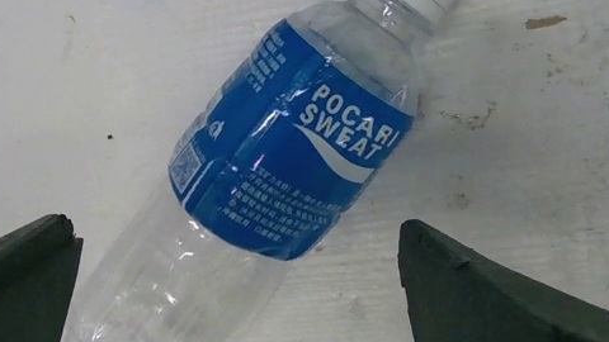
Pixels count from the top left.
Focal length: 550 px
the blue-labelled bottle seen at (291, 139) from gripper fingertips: 37mm
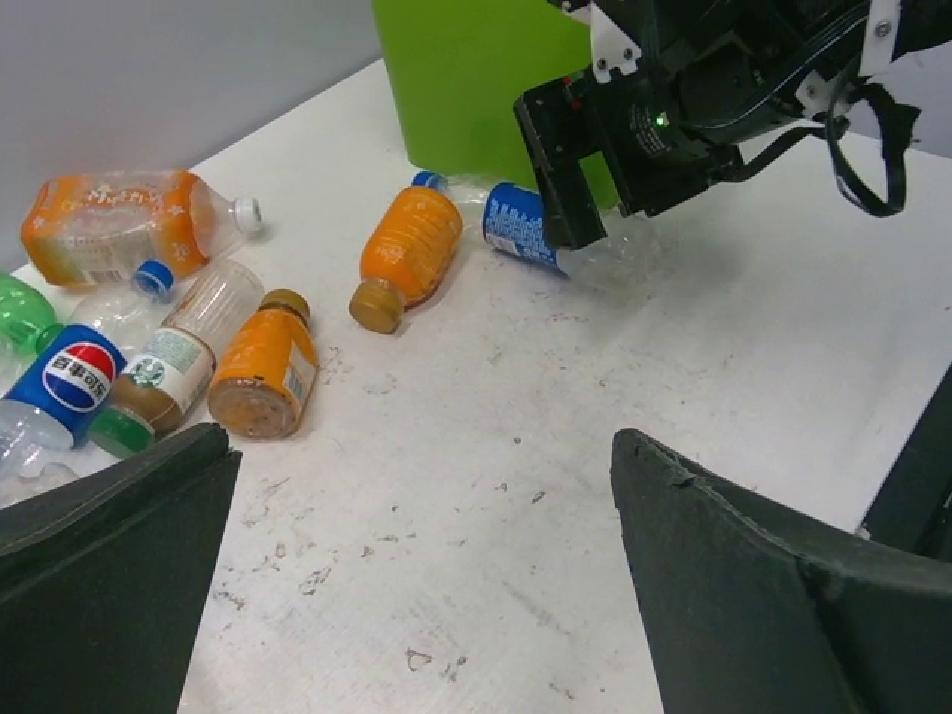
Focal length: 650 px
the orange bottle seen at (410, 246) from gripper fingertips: 368mm
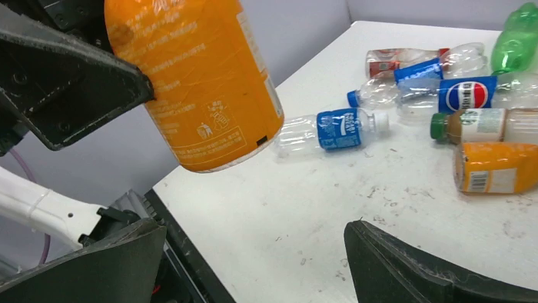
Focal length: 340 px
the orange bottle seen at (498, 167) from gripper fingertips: 383mm
